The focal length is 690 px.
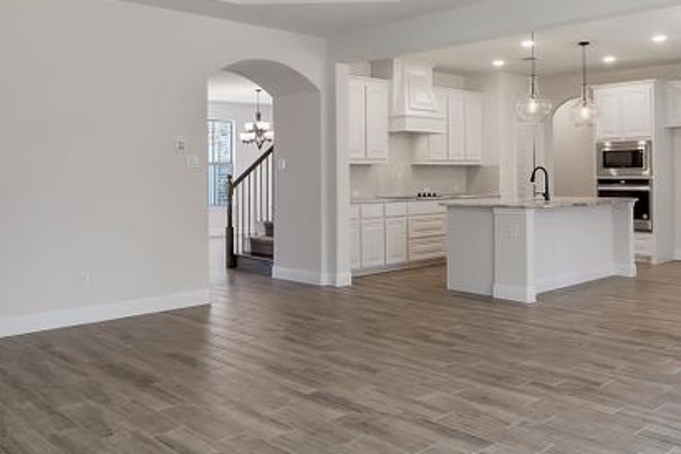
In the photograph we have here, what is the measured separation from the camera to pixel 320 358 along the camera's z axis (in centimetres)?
476

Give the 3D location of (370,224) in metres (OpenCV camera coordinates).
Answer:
(0.37, -0.06, 8.79)

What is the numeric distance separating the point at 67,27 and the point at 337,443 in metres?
4.15

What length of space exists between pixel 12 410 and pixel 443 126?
7.48m

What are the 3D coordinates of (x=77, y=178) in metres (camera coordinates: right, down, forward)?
(-2.21, -0.42, 5.69)

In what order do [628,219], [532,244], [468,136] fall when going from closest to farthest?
[532,244], [628,219], [468,136]

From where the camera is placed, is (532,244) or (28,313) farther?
(532,244)

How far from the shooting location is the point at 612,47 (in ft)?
28.7

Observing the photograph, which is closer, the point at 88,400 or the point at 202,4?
the point at 88,400

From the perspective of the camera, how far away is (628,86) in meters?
9.89

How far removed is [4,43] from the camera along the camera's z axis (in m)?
5.20

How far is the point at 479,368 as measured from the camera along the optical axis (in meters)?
4.52

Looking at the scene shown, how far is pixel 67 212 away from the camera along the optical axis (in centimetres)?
566

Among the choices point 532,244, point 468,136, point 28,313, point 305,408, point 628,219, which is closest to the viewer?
point 305,408

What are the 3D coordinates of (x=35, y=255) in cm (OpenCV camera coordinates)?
(-246, 22, 550)

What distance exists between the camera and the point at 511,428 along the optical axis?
138 inches

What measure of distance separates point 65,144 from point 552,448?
14.3 feet

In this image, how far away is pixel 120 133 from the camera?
5932 mm

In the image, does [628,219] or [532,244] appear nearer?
[532,244]

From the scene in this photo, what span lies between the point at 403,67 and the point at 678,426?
6630 millimetres

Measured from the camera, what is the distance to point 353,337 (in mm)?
5393

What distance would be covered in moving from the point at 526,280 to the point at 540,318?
809mm

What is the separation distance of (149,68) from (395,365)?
3463 millimetres
